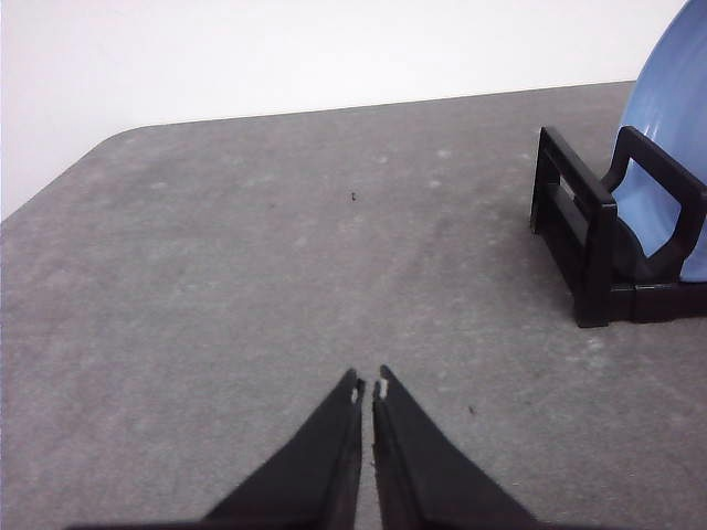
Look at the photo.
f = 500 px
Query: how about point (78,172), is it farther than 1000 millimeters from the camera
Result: no
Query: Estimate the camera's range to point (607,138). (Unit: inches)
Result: The camera is 20.4 inches from point (607,138).
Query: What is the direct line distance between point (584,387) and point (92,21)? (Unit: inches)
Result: Somewhere around 28.1 inches.
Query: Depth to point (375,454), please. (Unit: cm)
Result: Around 10.8 centimeters.
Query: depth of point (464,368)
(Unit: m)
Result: Point (464,368) sits about 0.278 meters away.
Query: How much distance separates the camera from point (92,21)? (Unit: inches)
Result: It's roughly 25.5 inches from the lens.
